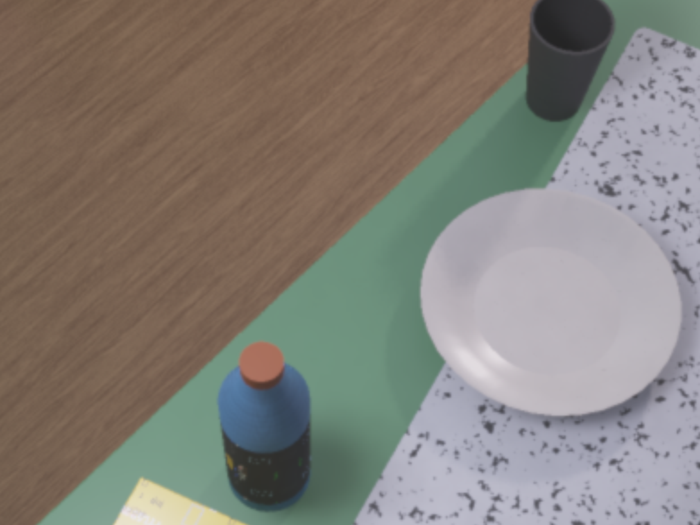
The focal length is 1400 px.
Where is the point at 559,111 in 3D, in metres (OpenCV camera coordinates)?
(0.189, -0.135, 1.269)

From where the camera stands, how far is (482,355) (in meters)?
1.148

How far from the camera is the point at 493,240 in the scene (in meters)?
1.204

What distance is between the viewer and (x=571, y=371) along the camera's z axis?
1147 millimetres

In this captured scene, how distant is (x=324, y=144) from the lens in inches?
94.60

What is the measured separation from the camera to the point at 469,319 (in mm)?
1168

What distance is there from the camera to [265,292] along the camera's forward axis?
88.53 inches

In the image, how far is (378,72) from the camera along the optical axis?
2.486 m

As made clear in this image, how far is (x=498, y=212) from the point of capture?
120.8 centimetres

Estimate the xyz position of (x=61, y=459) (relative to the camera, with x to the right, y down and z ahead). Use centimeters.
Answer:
(-43.2, 29.5, 209.1)

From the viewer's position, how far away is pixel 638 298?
117.8 centimetres
